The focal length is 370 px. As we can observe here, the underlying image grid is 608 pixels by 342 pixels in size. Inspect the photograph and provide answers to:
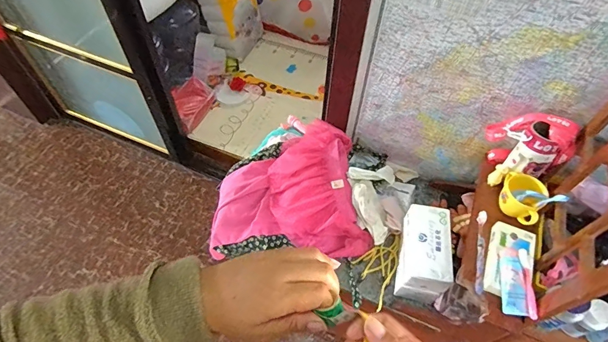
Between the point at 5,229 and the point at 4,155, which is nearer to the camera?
the point at 5,229

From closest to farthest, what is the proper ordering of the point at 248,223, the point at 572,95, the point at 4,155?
the point at 572,95, the point at 248,223, the point at 4,155

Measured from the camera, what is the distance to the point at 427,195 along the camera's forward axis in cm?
109.0

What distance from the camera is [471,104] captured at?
0.876m

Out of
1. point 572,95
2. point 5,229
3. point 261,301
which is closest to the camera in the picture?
point 261,301

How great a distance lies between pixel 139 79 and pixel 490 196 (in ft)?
4.455

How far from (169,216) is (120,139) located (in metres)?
0.650

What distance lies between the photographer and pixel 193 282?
1.098 ft

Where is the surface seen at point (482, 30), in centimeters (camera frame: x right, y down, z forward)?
(35.1, -27.6, 72.7)

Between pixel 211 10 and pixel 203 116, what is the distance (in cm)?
55.3

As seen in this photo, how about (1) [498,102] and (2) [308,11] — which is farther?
(2) [308,11]

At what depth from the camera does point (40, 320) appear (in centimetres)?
32.8

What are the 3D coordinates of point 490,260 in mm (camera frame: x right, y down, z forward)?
(385, 185, 767)

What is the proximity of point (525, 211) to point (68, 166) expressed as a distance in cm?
206.4

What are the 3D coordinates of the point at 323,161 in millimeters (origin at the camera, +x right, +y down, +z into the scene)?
(52, -26, 1006)

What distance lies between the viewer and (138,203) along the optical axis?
1823 mm

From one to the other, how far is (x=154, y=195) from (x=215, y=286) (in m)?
1.646

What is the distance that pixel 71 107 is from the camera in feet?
6.966

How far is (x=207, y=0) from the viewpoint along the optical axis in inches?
73.32

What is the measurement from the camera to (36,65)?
185.5 centimetres

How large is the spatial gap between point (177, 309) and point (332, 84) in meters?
0.803

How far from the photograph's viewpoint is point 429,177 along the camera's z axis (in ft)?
3.690

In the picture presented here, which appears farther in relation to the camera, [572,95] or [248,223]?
[248,223]
